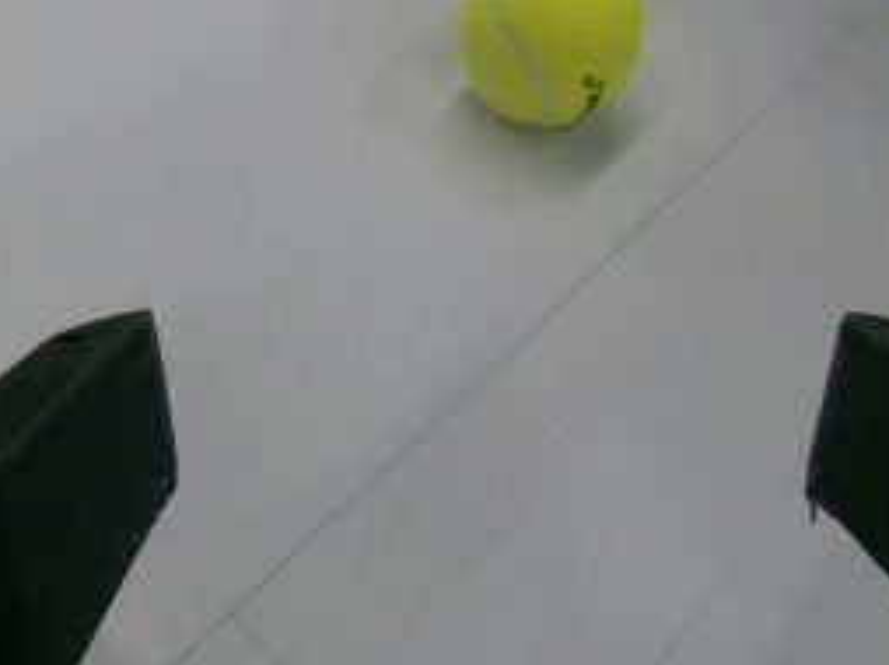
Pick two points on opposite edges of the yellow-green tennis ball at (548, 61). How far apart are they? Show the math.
Real size ≈ 6.0 cm
Endpoints: (463, 61), (635, 61)
Apparent size = 635 − 463 = 172 px
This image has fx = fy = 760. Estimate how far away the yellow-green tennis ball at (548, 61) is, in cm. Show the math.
Distance = focal length × real size ÷ apparent size = 760 × 6.0 ÷ 172 = 26.5 cm
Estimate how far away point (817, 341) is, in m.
0.253
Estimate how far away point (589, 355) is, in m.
0.245
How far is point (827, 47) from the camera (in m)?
0.333
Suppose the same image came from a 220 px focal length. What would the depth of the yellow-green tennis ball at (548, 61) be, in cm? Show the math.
Distance = focal length × real size ÷ apparent size = 220 × 6.0 ÷ 172 = 7.7 cm
